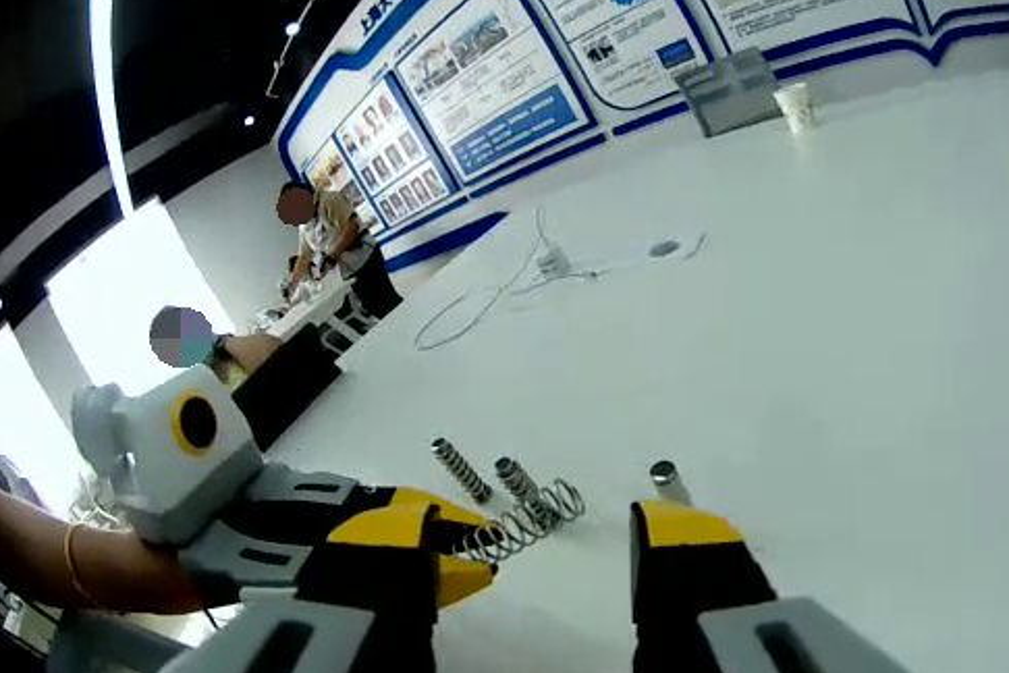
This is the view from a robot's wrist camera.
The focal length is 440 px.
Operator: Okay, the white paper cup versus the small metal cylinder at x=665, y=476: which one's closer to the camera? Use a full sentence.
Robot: The nearer to the camera, of the white paper cup and the small metal cylinder at x=665, y=476, is the small metal cylinder.
